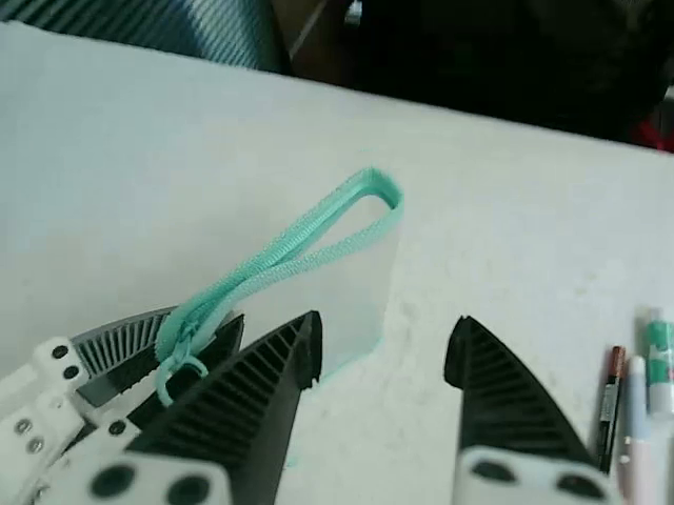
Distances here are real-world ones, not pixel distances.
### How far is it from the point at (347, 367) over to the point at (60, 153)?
roughly 37.1 centimetres

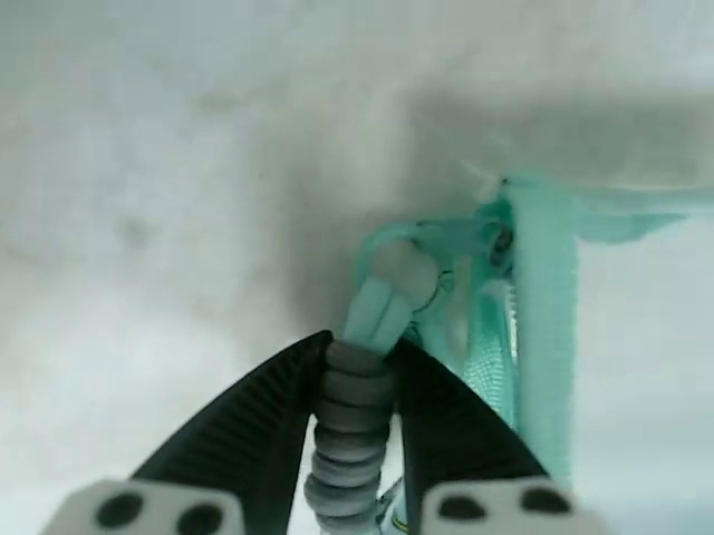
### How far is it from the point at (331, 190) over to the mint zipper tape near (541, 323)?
roughly 5.8 centimetres

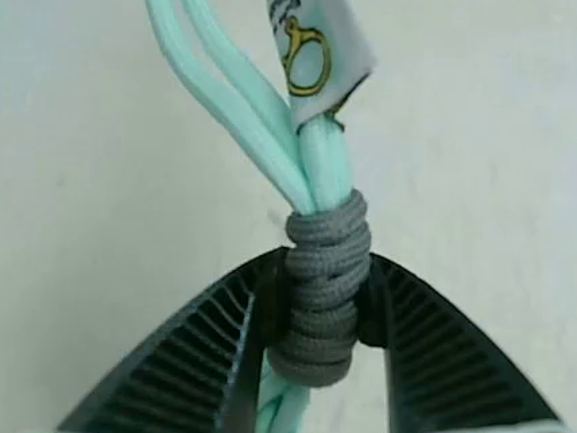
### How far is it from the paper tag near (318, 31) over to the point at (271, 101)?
roughly 2.0 centimetres

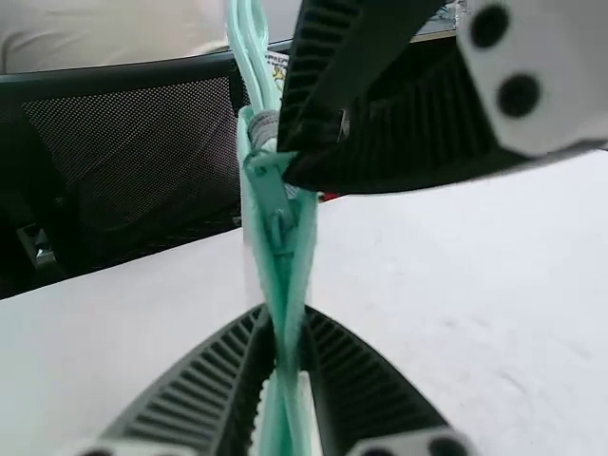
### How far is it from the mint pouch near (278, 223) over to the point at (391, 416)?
roughly 6.7 centimetres

